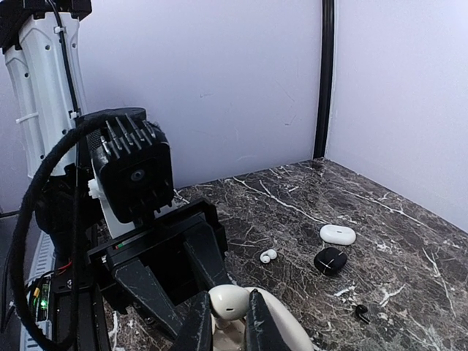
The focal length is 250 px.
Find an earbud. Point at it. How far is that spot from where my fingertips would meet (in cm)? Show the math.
Where the fingertips would meet: pixel (227, 303), depth ≈ 9.4 cm
Earbud: pixel (270, 254), depth ≈ 38.0 cm
Ahead = object depth - fingertip depth = 38.0 - 9.4 = 28.6 cm
Right of the fingertips ≈ 6.9 cm
Down from the fingertips ≈ 7.1 cm
Distance = sqrt(ahead^2 + right^2 + down^2) = sqrt(28.6^2 + 6.9^2 + 7.1^2) = 30.3 cm
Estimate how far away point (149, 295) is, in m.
0.122
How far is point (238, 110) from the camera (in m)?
0.664
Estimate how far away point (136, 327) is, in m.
0.260
